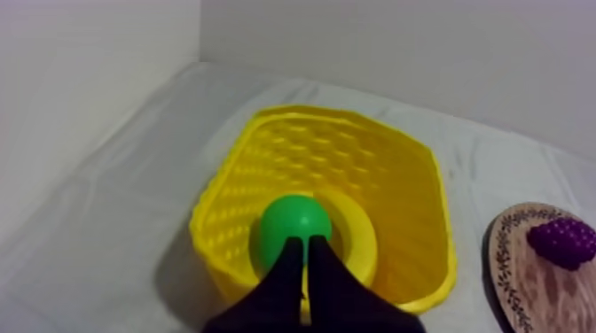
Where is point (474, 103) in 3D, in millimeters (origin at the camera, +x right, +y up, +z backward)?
(337, 127, -587)

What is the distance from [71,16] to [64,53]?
0.05 m

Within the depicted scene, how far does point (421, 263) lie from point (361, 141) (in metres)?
0.14

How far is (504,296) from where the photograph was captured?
0.29 metres

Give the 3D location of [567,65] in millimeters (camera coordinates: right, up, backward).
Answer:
(511, 199, -479)

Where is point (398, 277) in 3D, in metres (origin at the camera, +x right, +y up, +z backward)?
(0.094, -0.101, -0.299)

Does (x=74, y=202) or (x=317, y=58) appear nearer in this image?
(x=74, y=202)

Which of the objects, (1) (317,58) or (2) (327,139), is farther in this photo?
(1) (317,58)

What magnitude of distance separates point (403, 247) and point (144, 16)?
49.1 centimetres

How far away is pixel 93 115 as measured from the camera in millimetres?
423

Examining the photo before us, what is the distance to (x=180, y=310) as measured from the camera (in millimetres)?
278

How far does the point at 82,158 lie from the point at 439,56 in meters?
0.61

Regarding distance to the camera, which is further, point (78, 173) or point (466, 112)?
point (466, 112)

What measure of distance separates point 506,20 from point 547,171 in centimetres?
27.5

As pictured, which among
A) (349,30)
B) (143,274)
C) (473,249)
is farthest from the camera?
(349,30)

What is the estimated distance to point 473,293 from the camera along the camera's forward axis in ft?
1.01

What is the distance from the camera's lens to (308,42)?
2.004 feet

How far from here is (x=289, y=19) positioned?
59.3 cm

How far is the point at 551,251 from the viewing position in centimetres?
33.4

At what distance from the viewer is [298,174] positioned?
0.38 metres

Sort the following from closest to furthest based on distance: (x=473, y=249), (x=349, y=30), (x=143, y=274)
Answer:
(x=143, y=274), (x=473, y=249), (x=349, y=30)

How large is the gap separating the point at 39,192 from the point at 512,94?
78.6 centimetres

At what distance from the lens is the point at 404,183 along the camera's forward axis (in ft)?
1.11
